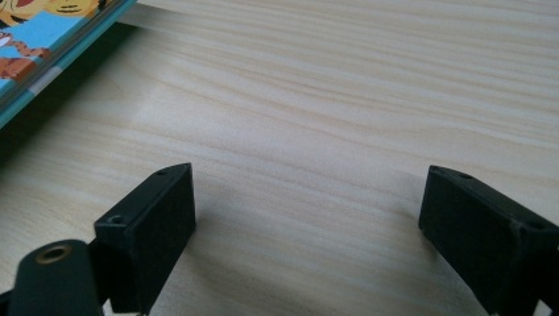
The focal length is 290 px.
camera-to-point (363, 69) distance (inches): 5.4
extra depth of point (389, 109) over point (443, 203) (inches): 1.9
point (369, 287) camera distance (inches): 3.6
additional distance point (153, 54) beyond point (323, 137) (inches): 0.9
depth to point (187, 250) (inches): 3.8
